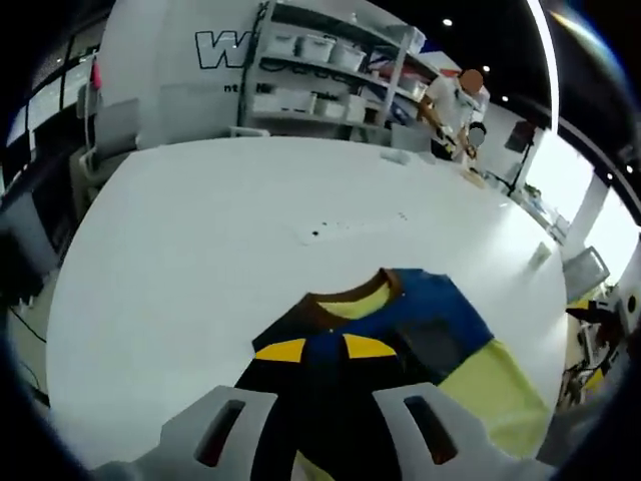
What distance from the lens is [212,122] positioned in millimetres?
995

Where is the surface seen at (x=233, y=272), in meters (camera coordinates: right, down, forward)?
(-0.114, 0.040, 0.249)

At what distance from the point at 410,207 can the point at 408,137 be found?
37.15 inches

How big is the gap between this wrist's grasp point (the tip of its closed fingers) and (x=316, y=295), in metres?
0.123

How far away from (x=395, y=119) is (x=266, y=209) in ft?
11.231

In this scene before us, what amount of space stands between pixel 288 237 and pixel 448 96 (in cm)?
161.8

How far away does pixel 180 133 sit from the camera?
885 mm

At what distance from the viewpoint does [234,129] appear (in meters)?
1.098

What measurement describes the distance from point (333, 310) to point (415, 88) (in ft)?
9.889

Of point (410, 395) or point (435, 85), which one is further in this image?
point (435, 85)

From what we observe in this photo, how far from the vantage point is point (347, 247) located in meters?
0.333

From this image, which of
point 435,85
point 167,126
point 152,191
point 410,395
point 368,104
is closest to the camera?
point 410,395

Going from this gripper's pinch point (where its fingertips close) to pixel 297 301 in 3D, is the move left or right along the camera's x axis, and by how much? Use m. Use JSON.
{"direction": "left", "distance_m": 0.028}

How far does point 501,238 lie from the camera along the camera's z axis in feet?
1.762

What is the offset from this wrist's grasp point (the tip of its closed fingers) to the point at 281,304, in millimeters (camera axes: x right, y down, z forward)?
(-46, 22, 107)

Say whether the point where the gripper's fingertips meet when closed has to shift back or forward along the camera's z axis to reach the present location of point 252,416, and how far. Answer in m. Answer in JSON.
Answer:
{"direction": "back", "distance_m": 0.080}

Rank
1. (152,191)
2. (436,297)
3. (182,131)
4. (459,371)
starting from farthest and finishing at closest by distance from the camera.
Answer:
(182,131) > (152,191) > (436,297) > (459,371)

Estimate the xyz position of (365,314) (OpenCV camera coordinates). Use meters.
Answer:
(0.047, 0.086, 0.235)

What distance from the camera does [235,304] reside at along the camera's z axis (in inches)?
8.52

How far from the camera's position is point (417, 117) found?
3004mm

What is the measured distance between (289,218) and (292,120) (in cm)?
228.7

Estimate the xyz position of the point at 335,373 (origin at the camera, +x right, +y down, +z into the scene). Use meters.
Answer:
(0.010, 0.126, 0.174)

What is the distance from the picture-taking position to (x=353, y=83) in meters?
2.286

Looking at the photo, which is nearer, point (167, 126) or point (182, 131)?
point (167, 126)

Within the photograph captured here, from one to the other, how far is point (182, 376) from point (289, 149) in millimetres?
674

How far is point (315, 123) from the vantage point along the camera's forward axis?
2355 millimetres

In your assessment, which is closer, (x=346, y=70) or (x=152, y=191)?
(x=152, y=191)
